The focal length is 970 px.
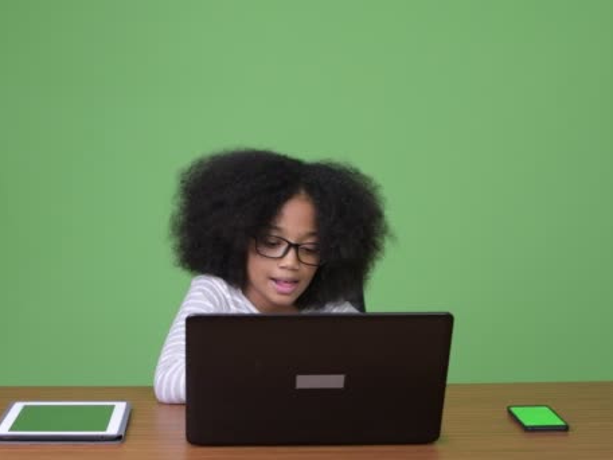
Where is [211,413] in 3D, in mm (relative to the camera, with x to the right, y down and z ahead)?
(-167, 324, 1719)

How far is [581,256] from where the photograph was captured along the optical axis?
368 centimetres

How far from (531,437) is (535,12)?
7.04ft

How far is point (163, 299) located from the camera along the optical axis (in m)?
3.52

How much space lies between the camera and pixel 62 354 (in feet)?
11.6

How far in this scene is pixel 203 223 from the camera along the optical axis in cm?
246

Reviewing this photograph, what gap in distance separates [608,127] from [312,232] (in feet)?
5.96

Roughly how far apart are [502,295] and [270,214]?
160 centimetres

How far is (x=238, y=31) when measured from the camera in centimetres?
347

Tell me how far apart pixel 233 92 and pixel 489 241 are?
1097 millimetres

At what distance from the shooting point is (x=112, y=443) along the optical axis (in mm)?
1775

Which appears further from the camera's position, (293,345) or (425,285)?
(425,285)

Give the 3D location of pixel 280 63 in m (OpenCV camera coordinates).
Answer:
(-0.09, -0.60, 3.50)

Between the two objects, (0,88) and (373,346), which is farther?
(0,88)

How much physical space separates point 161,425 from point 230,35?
6.30 ft

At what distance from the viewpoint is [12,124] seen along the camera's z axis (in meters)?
3.40

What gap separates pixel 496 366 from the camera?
3.68 metres

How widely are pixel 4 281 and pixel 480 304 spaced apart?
5.69ft

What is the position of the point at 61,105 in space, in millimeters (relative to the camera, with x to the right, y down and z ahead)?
(-859, -435, 3415)

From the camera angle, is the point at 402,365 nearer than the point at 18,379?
Yes

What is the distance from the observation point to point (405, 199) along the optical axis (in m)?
3.58
